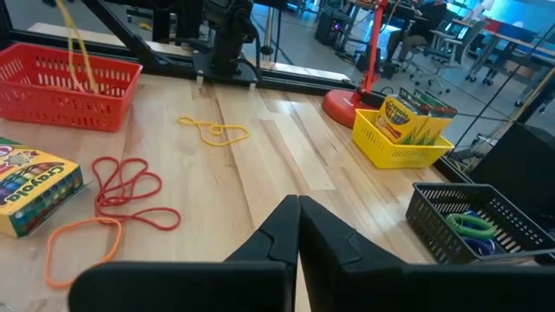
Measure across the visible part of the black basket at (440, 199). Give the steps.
Actual size ≈ 16.2 cm
Edge pixels: (408, 223), (534, 223)
Size in pixels = 534 − 408 = 126 px
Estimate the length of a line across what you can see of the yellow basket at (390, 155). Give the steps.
Actual size ≈ 15.1 cm
Edge pixels: (353, 129), (434, 161)
Size in pixels = √((434 − 353)² + (161 − 129)²) = 87 px
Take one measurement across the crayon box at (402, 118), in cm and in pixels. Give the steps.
Actual size ≈ 7.3 cm
Edge pixels: (382, 107), (420, 127)
Size in pixels = √((420 − 382)² + (127 − 107)²) = 43 px
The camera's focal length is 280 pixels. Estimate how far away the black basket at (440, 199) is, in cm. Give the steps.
Distance from the camera = focal length × actual size / size in pixels = 280 × 16.2 / 126 = 36.0 cm
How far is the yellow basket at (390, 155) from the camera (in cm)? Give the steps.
Distance from the camera = focal length × actual size / size in pixels = 280 × 15.1 / 87 = 48.6 cm
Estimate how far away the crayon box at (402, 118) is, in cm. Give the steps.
Distance from the camera = focal length × actual size / size in pixels = 280 × 7.3 / 43 = 47.5 cm
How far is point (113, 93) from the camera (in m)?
0.420
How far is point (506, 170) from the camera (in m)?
2.017
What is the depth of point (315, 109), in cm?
59.7
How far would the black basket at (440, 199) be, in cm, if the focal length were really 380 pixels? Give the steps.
Distance from the camera = focal length × actual size / size in pixels = 380 × 16.2 / 126 = 48.9 cm
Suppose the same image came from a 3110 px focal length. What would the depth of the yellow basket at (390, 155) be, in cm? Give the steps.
Distance from the camera = focal length × actual size / size in pixels = 3110 × 15.1 / 87 = 539.8 cm
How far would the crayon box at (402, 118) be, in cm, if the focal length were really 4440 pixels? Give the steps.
Distance from the camera = focal length × actual size / size in pixels = 4440 × 7.3 / 43 = 753.8 cm
